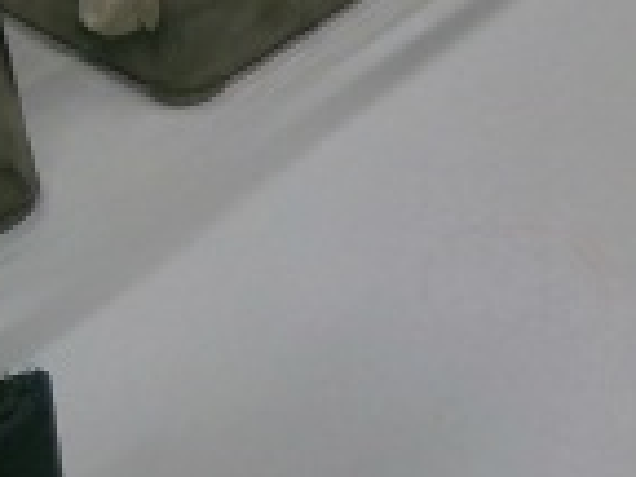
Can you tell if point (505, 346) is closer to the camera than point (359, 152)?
yes

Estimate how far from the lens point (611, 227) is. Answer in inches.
8.5 inches

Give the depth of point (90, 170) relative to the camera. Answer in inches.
8.9 inches

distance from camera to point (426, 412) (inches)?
7.0 inches

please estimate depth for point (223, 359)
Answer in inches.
7.3 inches

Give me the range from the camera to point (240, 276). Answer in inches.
8.0 inches

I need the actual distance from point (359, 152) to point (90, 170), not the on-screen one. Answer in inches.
2.4 inches

